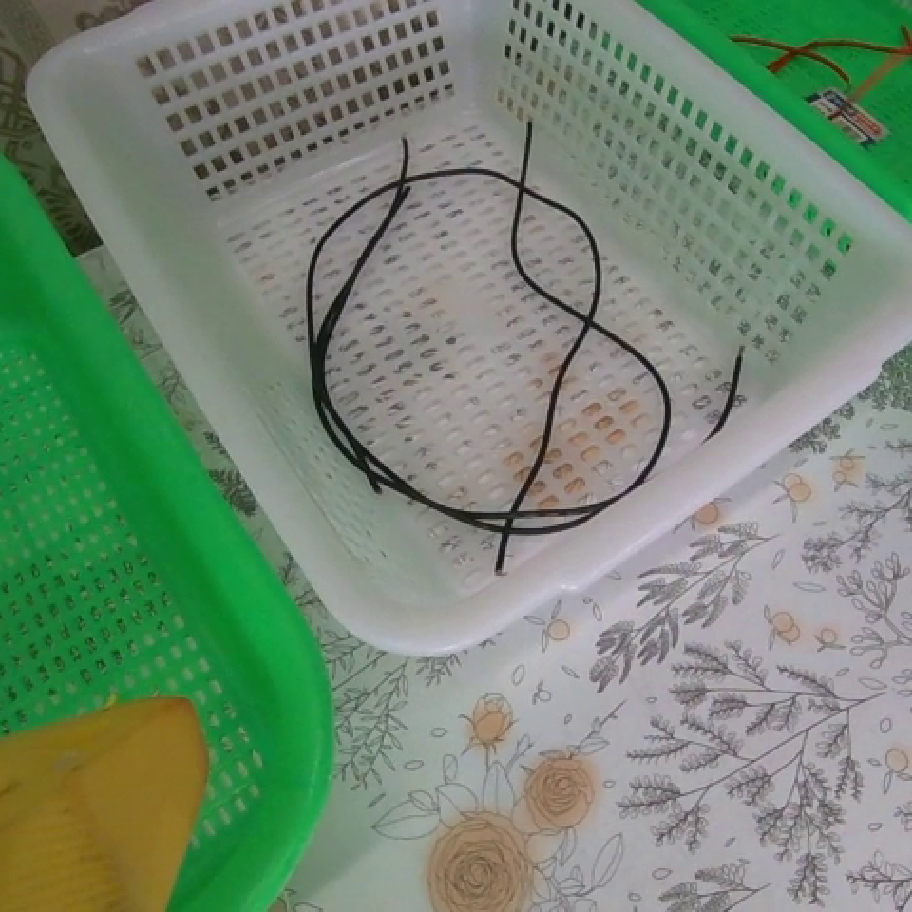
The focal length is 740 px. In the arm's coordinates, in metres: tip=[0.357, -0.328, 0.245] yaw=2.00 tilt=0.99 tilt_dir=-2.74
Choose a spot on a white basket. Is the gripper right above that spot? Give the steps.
White basket: pixel (215, 128)
Spot straight below the gripper: (551, 842)
Gap right in the image ≈ -0.180 m
Gap up in the image ≈ 0.337 m
Image right, in the arm's axes = (cos(yaw), sin(yaw)) = (cos(2.00), sin(2.00)) = (-0.416, 0.909)
Image up, in the arm's axes = (-sin(yaw), cos(yaw)) = (-0.909, -0.416)
Move = gap right × image right + gap up × image up = -0.180 × (-0.416, 0.909) + 0.337 × (-0.909, -0.416) = (-0.231, -0.304) m
Target = tip + move = (0.357, -0.328) + (-0.231, -0.304) = (0.126, -0.632) m
Length of the move = √((-0.231)² + (-0.304)²) = 0.382 m
Lined up (within 0.02 m)? 0.382 ≥ 0.02, so no
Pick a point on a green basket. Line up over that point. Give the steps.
Green basket: pixel (105, 578)
Spot straight below the gripper: (551, 842)
Gap right in the image ≈ -0.198 m
Gap up in the image ≈ 0.104 m
Image right, in the arm's axes = (cos(yaw), sin(yaw)) = (cos(2.00), sin(2.00)) = (-0.416, 0.909)
Image up, in the arm's axes = (-sin(yaw), cos(yaw)) = (-0.909, -0.416)
Move = gap right × image right + gap up × image up = -0.198 × (-0.416, 0.909) + 0.104 × (-0.909, -0.416) = (-0.012, -0.223) m
Target = tip + move = (0.357, -0.328) + (-0.012, -0.223) = (0.345, -0.551) m
Length of the move = √((-0.012)² + (-0.223)²) = 0.223 m
Already lined up (within 0.02 m)? 0.223 ≥ 0.02, so no
